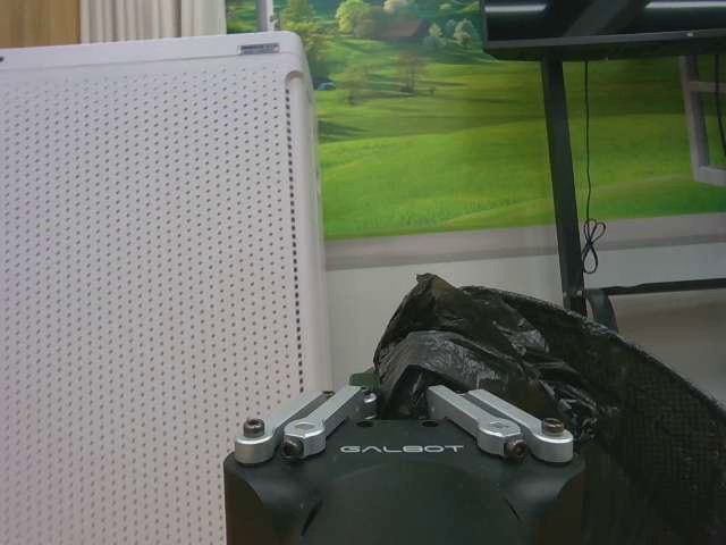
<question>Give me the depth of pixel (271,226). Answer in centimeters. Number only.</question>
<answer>74</answer>
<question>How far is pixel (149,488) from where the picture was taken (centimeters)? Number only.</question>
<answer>71</answer>
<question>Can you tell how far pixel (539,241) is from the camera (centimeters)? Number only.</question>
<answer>125</answer>
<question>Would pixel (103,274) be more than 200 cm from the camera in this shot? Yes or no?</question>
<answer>no</answer>
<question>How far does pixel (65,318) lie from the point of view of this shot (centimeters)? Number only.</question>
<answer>73</answer>
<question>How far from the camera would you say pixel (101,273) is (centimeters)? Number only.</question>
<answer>74</answer>
